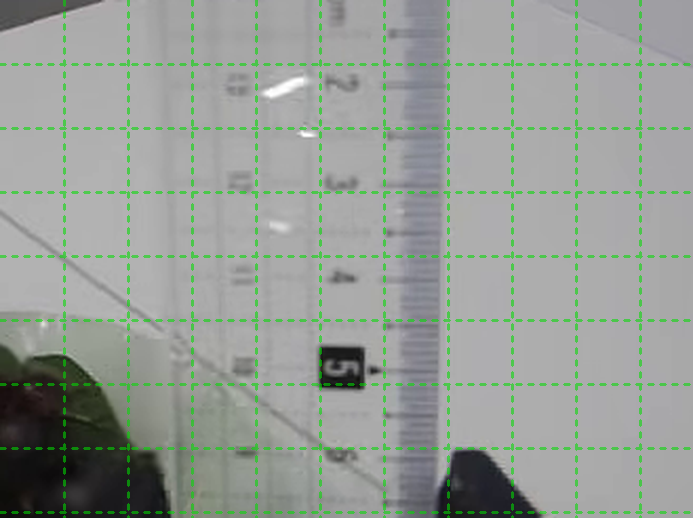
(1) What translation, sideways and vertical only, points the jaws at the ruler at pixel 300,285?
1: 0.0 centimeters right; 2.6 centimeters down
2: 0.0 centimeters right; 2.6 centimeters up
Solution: 2: 0.0 centimeters right; 2.6 centimeters up
